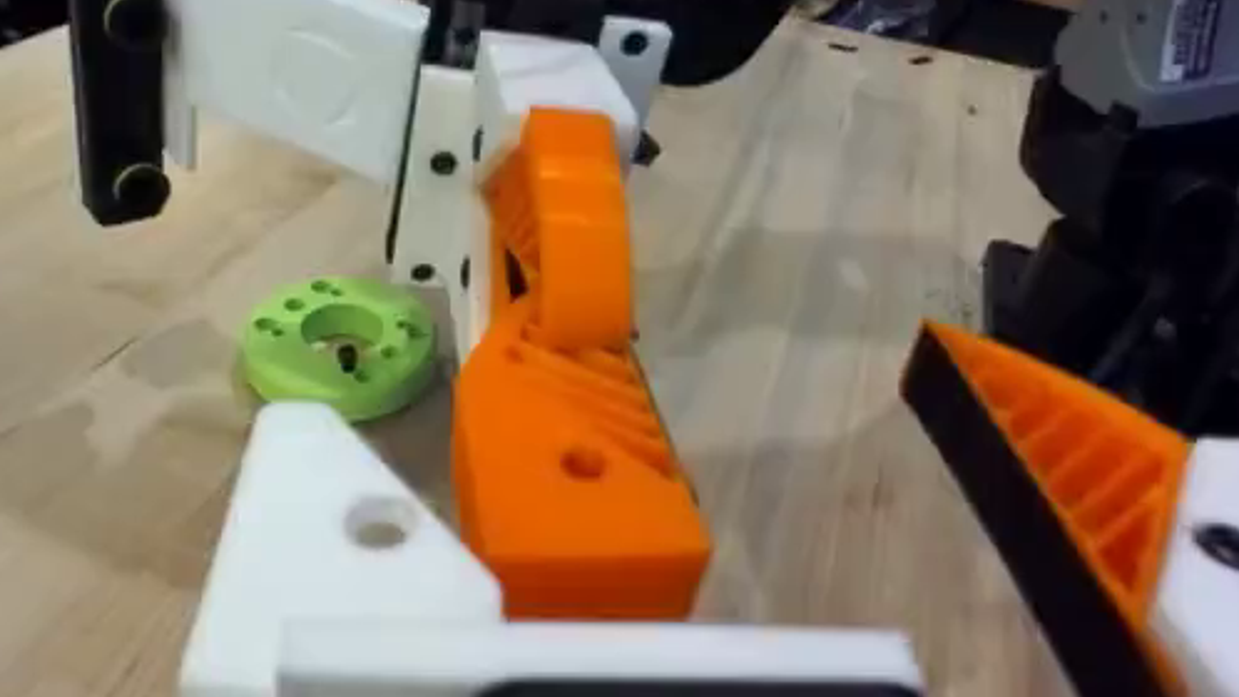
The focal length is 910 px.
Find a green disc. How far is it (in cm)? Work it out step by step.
Location: (337, 342)
Edge pixels: (242, 349), (434, 349)
Size in the image = 434 - 242 = 192 px
Real size ≈ 8.4 cm
Depth = focal length × real size / size in the image = 910 × 8.4 / 192 = 39.8 cm
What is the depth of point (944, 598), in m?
0.350
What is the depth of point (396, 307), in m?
0.430
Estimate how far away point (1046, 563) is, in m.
0.173
